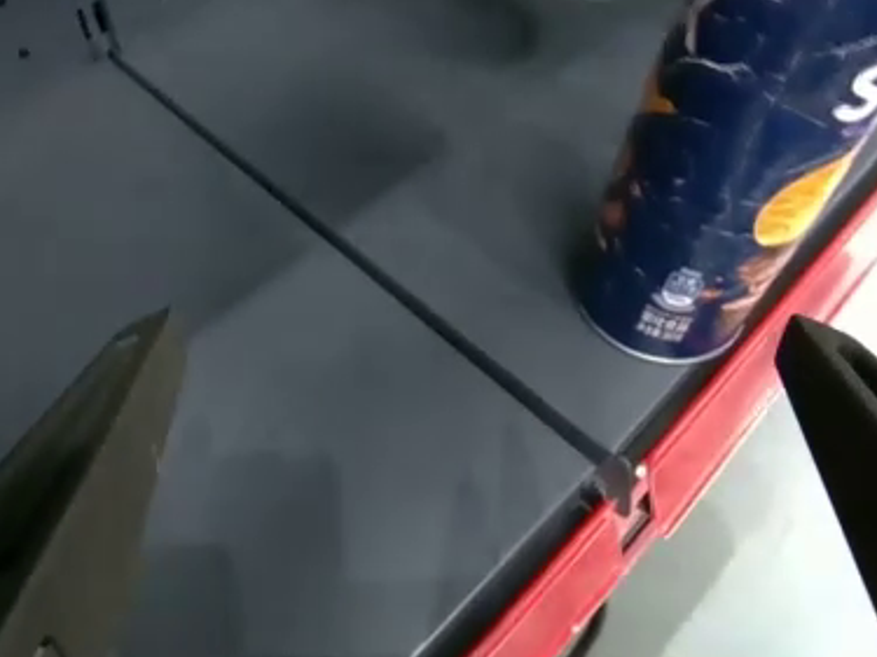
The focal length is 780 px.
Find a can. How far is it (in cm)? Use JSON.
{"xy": [796, 36], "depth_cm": 18.4}
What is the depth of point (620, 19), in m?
0.398
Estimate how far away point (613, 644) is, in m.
1.081
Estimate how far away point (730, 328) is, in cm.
27.5
